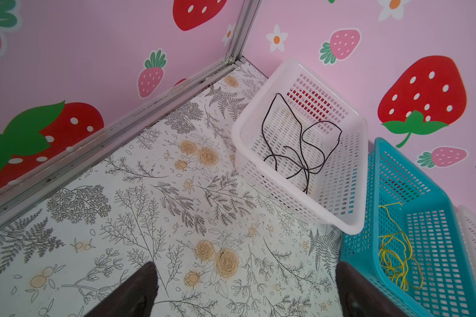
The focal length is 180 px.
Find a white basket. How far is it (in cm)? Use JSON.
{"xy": [332, 203], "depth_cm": 36.7}
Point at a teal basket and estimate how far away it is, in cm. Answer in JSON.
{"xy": [447, 301], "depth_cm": 36.3}
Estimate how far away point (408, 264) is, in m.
0.449
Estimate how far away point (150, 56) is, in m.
0.327
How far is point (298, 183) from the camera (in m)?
0.419
